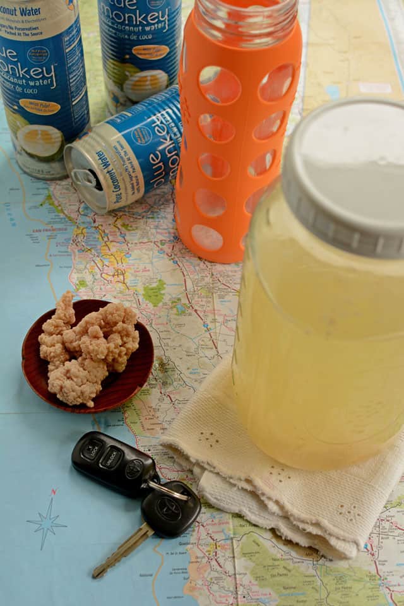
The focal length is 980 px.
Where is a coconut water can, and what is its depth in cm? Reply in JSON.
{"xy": [127, 153], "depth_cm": 71.5}
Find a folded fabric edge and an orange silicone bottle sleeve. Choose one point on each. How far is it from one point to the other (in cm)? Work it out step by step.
Folded fabric edge: pixel (274, 519), depth ≈ 60.8 cm
Orange silicone bottle sleeve: pixel (230, 136), depth ≈ 68.1 cm
Difference in the image plane ≈ 25.1 cm
Depth difference = 68.1 - 60.8 = 7.3 cm
Straight-line distance = √(difference in the image plane² + depth difference²) = √(25.1² + 7.3²) = 26.1 cm
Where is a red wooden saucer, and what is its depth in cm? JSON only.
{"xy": [110, 384], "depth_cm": 65.0}
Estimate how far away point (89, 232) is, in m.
0.75
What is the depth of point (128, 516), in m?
0.61
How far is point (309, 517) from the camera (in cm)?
60.0
